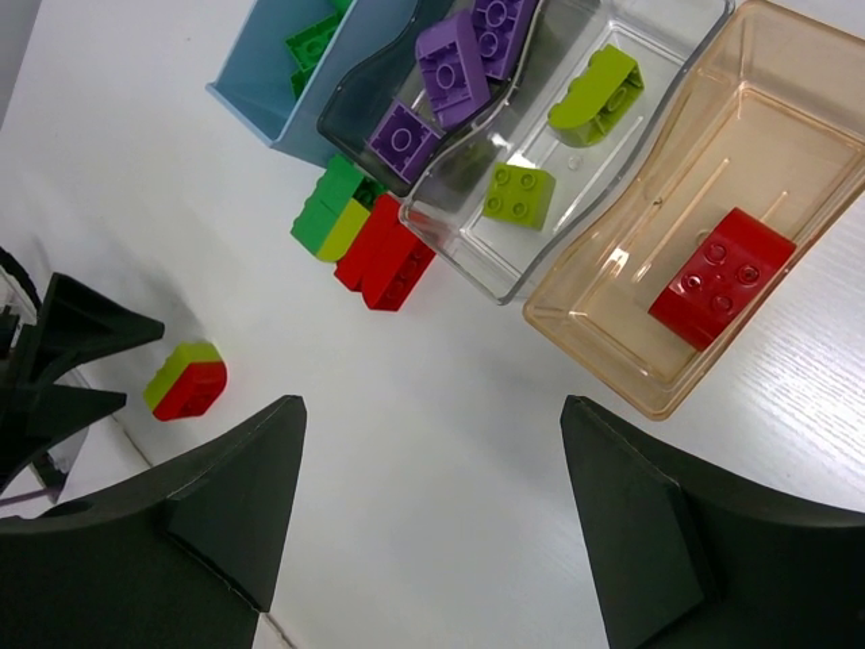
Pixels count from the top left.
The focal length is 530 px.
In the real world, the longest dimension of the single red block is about 60 millimeters.
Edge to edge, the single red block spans 31 millimeters.
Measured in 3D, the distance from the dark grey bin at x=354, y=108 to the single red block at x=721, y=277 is 230 millimeters.
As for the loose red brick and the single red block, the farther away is the loose red brick.
